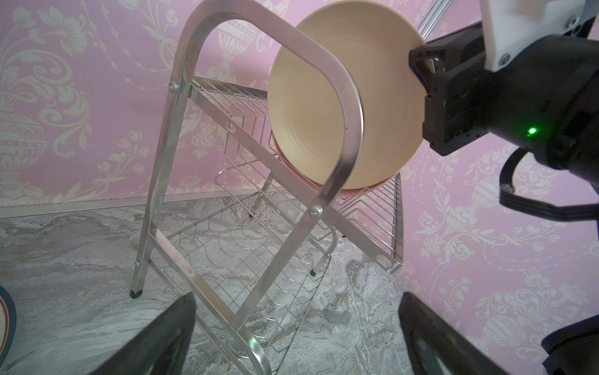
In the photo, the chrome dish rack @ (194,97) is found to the left of the gripper.
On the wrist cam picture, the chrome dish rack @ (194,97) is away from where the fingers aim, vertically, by 67 mm up.
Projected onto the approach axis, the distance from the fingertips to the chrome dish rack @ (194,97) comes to 144 mm.
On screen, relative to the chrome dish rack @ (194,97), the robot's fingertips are lower.
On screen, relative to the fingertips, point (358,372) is lower.
